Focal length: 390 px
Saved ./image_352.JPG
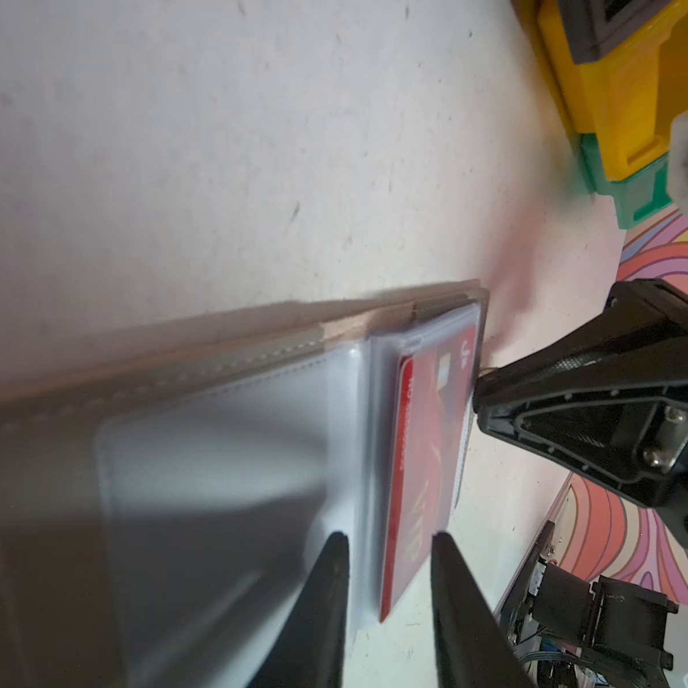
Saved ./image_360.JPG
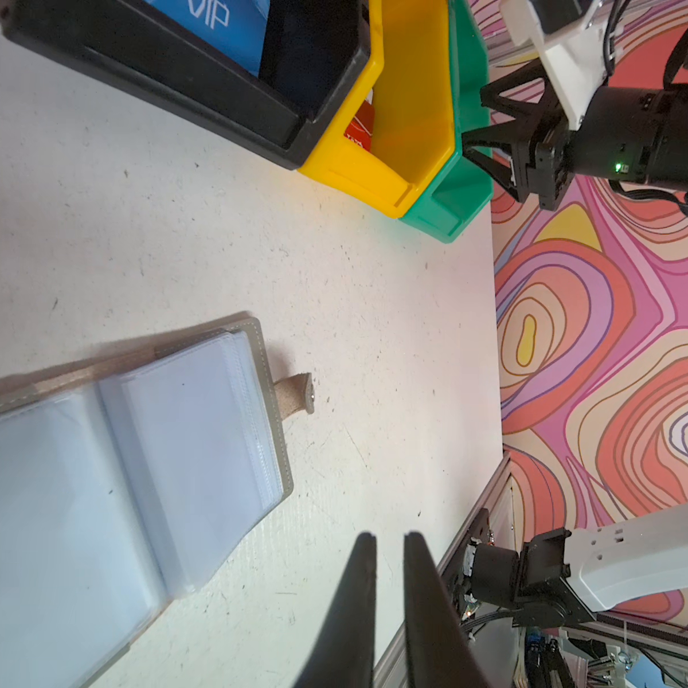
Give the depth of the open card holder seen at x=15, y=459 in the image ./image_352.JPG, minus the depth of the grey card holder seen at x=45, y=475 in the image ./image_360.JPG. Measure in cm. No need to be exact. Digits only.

-8

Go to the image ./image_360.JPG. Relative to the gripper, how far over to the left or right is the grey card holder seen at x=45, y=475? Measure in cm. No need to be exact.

12 to the left

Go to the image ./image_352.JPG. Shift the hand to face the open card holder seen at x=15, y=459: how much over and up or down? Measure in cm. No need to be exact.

5 to the left / 5 up

